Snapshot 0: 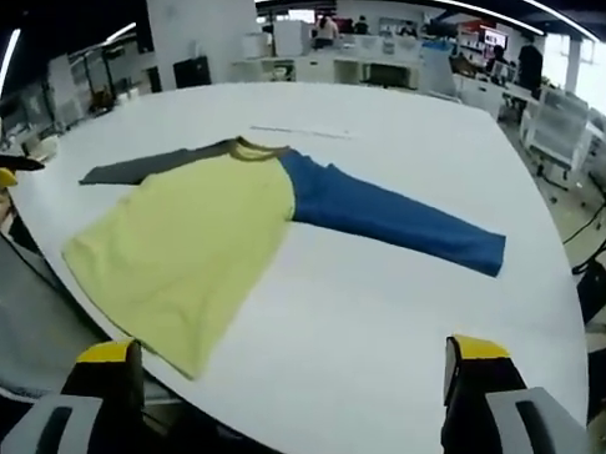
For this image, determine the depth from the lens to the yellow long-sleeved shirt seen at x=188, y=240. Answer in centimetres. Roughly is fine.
34 centimeters

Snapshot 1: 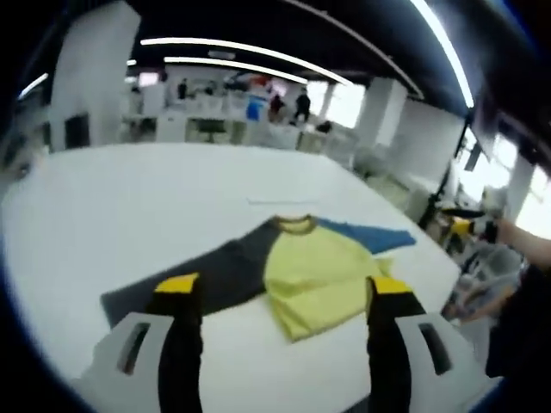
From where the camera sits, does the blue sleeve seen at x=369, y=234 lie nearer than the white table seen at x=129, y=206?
no

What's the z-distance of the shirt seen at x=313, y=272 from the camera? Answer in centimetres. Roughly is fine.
37 centimeters

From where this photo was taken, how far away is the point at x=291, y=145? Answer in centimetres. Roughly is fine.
256 centimeters

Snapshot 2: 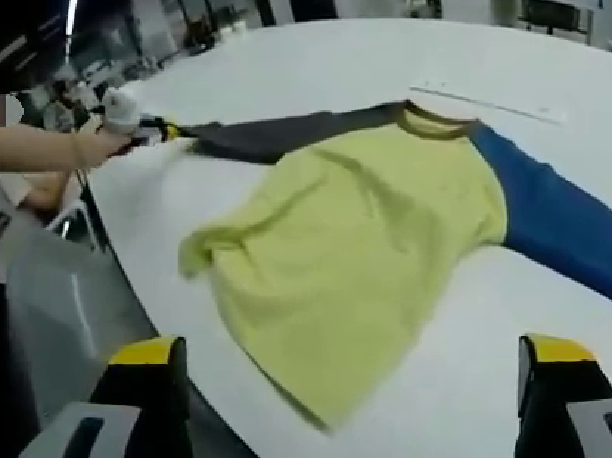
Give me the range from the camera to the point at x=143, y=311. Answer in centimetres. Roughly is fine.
35 centimeters

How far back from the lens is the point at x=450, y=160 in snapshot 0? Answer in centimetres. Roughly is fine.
49 centimeters

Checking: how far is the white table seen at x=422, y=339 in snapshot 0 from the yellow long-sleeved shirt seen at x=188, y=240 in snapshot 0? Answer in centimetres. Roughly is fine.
32 centimeters

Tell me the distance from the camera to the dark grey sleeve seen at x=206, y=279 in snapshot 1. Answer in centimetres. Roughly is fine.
29 centimeters

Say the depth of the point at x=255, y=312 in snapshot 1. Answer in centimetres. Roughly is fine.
27 centimeters

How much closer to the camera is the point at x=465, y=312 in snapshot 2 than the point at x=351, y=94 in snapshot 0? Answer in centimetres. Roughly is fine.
66 centimeters

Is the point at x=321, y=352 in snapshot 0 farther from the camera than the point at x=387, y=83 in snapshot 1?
no

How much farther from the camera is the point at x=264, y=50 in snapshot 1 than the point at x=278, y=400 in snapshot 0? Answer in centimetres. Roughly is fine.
336 centimeters

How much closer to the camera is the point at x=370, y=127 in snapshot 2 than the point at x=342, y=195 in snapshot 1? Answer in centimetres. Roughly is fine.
33 centimeters

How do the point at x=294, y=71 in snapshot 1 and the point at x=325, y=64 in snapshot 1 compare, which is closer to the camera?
the point at x=325, y=64 in snapshot 1

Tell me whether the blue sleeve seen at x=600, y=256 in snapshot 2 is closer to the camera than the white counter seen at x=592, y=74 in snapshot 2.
yes

